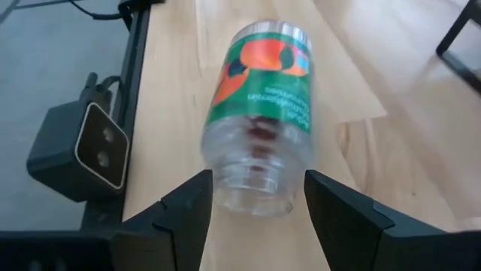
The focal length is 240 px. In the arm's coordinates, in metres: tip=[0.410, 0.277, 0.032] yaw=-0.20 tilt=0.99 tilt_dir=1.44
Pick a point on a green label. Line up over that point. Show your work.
Green label: at (264, 80)
Spot straight below the gripper: (262, 186)
Gap right in the picture ≈ 0.005 m
Gap up in the picture ≈ 0.050 m
Picture right, in the arm's axes = (cos(yaw), sin(yaw)) = (cos(-0.20), sin(-0.20)) = (0.980, -0.199)
Picture up, in the arm's axes = (-sin(yaw), cos(yaw)) = (0.199, 0.980)
Move = gap right × picture right + gap up × picture up = 0.005 × (0.980, -0.199) + 0.050 × (0.199, 0.980) = (0.015, 0.048) m
Target = tip + move = (0.410, 0.277) + (0.015, 0.048) = (0.425, 0.325) m
Length of the move = √(0.015² + 0.048²) = 0.050 m
Lined up to begin with (within 0.02 m)? 0.050 ≥ 0.02, so no
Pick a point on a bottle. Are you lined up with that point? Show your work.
Bottle: at (256, 138)
Spot straight below the gripper: (262, 186)
Gap right in the picture ≈ -0.002 m
Gap up in the picture ≈ 0.018 m
Picture right, in the arm's axes = (cos(yaw), sin(yaw)) = (cos(-0.20), sin(-0.20)) = (0.980, -0.199)
Picture up, in the arm's axes = (-sin(yaw), cos(yaw)) = (0.199, 0.980)
Move = gap right × picture right + gap up × picture up = -0.002 × (0.980, -0.199) + 0.018 × (0.199, 0.980) = (0.002, 0.018) m
Target = tip + move = (0.410, 0.277) + (0.002, 0.018) = (0.412, 0.295) m
Length of the move = √(0.002² + 0.018²) = 0.018 m
Lined up (within 0.02 m)? 0.018 < 0.02, so yes
